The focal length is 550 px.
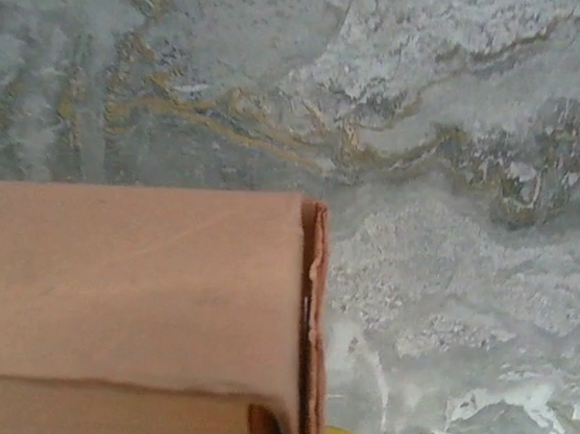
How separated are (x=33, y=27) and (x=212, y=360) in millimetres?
123

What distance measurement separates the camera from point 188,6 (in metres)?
0.17

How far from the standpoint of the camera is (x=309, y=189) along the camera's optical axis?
175 millimetres

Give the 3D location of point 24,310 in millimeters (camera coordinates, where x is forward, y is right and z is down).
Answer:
(76, -38, 13)

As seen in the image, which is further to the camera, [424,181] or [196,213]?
[424,181]

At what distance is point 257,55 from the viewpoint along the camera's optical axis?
0.17 meters

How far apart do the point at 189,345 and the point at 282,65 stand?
0.12 m

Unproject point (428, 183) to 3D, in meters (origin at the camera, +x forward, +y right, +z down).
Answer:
(0.188, 0.047, -0.011)

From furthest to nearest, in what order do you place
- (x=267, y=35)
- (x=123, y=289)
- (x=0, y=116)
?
(x=267, y=35) > (x=0, y=116) > (x=123, y=289)

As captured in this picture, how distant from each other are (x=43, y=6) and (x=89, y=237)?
0.10m

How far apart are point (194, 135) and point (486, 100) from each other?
103 mm

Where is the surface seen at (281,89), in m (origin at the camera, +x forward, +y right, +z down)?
(0.173, -0.003, -0.039)

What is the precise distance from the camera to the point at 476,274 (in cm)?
19.3

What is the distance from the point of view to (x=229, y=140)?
0.17 m

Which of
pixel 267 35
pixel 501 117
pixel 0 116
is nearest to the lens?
pixel 0 116

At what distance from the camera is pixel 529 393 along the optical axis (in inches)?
7.87

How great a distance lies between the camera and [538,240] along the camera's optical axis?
0.663 feet

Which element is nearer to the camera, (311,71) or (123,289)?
(123,289)

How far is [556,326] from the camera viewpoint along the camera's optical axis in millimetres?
204

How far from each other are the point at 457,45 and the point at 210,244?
0.461 ft

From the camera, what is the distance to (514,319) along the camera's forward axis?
0.20m

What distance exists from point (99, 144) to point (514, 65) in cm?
14.5
